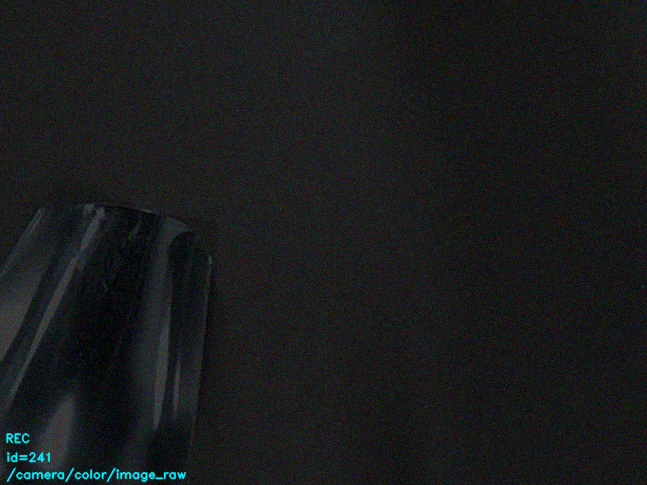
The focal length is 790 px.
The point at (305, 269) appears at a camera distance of 32.1 centimetres.
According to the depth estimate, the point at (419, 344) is 31.6 centimetres from the camera.
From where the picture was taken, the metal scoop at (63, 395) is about 28.6 centimetres away.
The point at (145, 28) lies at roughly 33.3 centimetres from the camera.
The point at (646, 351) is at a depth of 31.4 centimetres.
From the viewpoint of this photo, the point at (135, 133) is 32.9 centimetres away.
